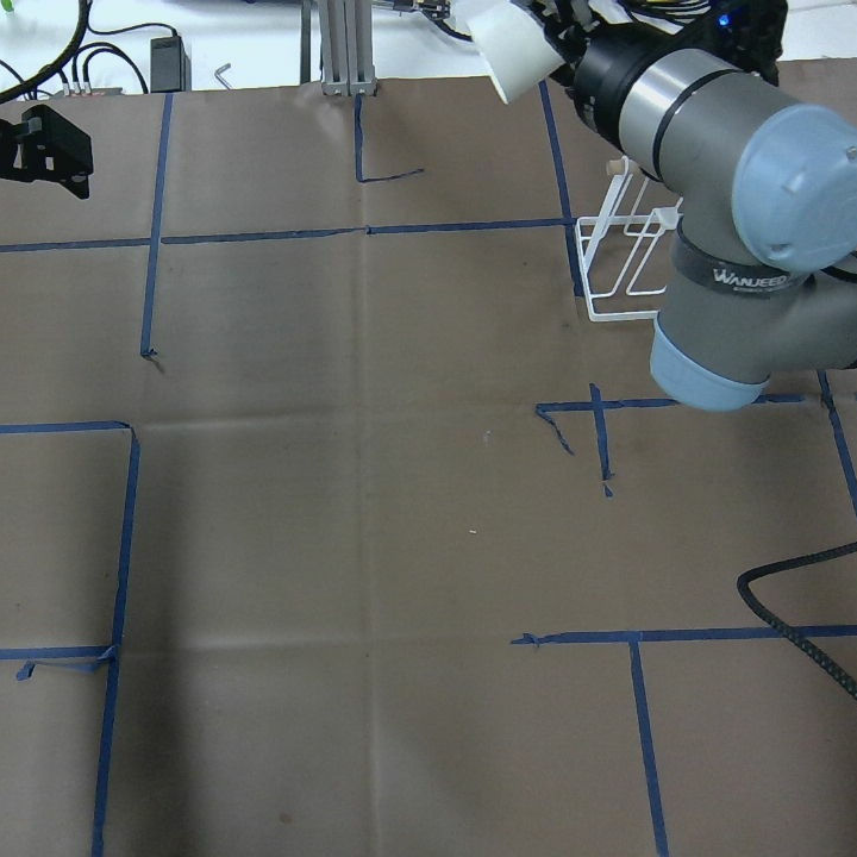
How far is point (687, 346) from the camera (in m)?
0.52
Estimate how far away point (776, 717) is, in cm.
74.2
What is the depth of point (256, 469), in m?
0.86
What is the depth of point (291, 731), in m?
0.76
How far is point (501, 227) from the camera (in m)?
0.97
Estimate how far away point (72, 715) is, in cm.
77.5
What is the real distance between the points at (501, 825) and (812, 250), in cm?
52.7
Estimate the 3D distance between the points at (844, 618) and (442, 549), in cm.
37.6
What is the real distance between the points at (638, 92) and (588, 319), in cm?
43.1
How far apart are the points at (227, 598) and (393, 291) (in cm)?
38.9
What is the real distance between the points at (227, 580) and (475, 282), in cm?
43.0
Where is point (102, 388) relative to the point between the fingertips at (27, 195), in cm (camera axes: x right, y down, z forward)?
-1.9, 13.8, 26.4
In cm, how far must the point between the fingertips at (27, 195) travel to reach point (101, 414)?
30.4
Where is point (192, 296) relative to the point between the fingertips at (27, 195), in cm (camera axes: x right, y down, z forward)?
7.1, 3.1, 30.7
